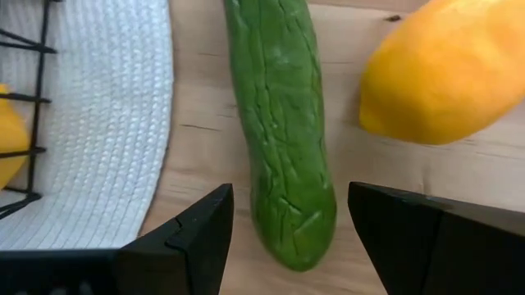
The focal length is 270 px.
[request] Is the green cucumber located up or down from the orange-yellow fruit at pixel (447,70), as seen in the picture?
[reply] down
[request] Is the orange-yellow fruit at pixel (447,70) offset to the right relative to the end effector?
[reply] yes
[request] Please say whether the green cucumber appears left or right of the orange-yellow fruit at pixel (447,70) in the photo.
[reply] left
